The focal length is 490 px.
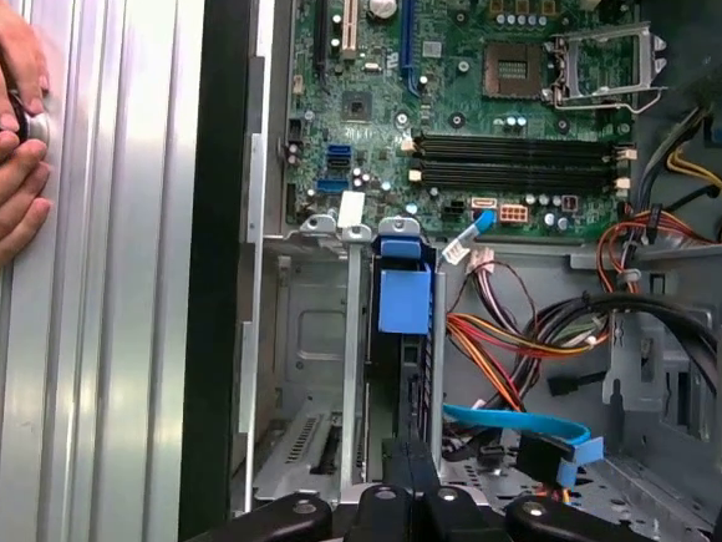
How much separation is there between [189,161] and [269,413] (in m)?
0.196

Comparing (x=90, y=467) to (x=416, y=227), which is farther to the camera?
(x=90, y=467)

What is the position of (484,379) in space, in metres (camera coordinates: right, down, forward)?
(0.090, 0.079, 0.357)

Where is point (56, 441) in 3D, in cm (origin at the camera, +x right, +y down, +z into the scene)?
(-23.0, 12.9, 37.3)

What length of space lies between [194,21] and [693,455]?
0.443m

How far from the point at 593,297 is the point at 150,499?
1.138 ft

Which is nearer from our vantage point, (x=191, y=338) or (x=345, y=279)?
(x=191, y=338)

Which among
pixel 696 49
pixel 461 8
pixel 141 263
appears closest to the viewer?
pixel 696 49

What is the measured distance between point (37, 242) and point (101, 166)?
0.248 ft

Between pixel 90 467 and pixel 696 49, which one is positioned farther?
pixel 90 467

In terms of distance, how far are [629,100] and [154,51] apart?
0.349 meters

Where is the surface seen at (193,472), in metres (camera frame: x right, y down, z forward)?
(-0.065, 0.079, 0.193)

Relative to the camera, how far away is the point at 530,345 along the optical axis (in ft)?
0.933

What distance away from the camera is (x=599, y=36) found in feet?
1.093

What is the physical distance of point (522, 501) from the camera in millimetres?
109

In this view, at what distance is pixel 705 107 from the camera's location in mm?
328

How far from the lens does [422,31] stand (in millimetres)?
353

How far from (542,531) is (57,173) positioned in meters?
0.409

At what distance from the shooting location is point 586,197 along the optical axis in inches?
13.56

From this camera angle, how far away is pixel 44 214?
0.375 m

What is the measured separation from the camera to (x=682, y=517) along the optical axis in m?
0.234

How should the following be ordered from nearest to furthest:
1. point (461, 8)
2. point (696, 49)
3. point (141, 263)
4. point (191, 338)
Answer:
point (191, 338), point (696, 49), point (461, 8), point (141, 263)

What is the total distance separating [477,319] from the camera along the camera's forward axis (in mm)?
298
